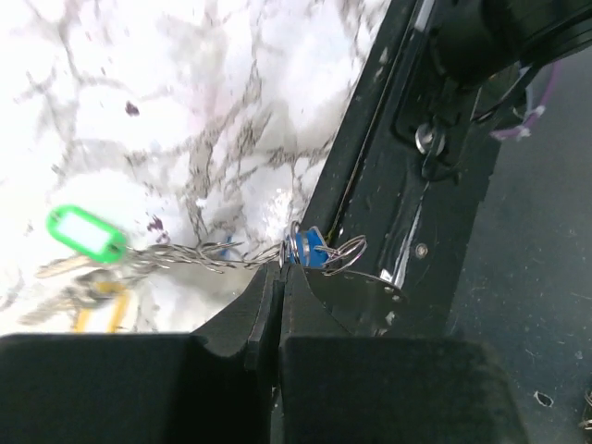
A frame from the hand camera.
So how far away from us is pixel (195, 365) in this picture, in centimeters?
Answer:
Looks like 3.8 centimeters.
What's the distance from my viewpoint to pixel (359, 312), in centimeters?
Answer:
Around 28.5 centimeters.
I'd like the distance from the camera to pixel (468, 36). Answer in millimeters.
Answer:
286 millimeters.
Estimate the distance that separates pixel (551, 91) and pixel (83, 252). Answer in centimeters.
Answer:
Just about 46.2 centimeters.
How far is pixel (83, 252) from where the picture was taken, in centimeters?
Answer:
Close to 22.2 centimeters.
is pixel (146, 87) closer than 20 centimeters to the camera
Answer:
No
